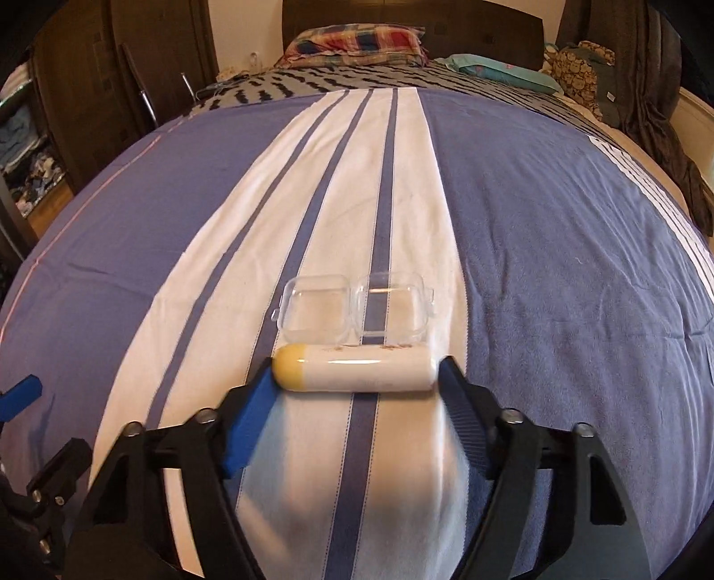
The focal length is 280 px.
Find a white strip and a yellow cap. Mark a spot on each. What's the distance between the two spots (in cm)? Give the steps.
White strip: pixel (415, 504), depth ≈ 8.1 cm
Yellow cap: pixel (288, 361), depth ≈ 10.7 cm
Gap in the image plane ≈ 7.3 cm
Depth gap = 10.7 - 8.1 = 2.6 cm
Straight-line distance = √(gap in the image plane² + depth gap²) = √(7.3² + 2.6²) = 7.7 cm
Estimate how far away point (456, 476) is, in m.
0.086
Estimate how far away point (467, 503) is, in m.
0.078
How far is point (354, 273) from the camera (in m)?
0.154
